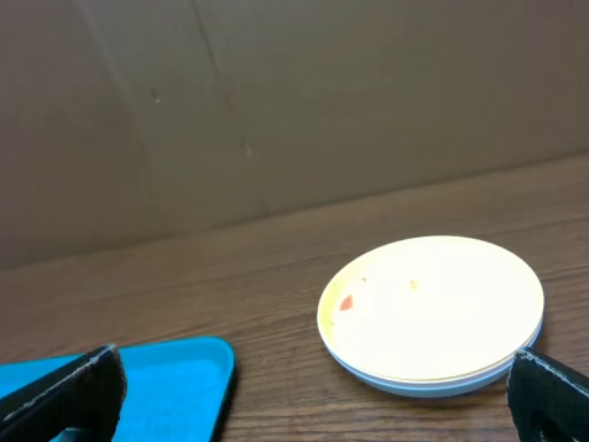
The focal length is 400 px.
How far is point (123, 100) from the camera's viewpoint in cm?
59.3

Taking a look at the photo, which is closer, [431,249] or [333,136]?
[431,249]

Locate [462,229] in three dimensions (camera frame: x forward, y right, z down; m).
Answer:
(0.459, 0.196, 0.010)

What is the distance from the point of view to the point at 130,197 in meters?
0.68

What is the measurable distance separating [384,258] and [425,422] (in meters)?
0.17

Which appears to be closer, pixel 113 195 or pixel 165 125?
pixel 165 125

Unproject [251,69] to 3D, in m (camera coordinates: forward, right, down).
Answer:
(0.552, -0.058, -0.207)

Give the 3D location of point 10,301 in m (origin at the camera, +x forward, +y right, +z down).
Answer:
(0.648, -0.444, 0.126)

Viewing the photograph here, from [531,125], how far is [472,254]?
0.28 metres

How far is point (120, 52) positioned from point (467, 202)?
50.9 centimetres

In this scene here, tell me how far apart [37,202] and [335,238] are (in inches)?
21.23

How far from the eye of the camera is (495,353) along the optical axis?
0.28 metres

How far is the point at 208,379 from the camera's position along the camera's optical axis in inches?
14.13

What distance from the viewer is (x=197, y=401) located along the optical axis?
13.34 inches

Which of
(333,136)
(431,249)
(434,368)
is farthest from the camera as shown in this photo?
(333,136)

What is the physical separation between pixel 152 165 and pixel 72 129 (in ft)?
0.43

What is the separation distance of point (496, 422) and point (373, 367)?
0.303 feet

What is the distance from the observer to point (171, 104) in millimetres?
588

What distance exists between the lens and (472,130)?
55.0 cm

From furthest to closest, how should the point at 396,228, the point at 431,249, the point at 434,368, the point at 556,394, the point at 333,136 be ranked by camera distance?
1. the point at 333,136
2. the point at 396,228
3. the point at 431,249
4. the point at 434,368
5. the point at 556,394

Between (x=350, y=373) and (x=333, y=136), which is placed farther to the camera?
(x=333, y=136)

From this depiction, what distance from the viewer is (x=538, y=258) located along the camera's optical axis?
1.231 feet

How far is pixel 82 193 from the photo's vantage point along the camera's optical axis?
690mm
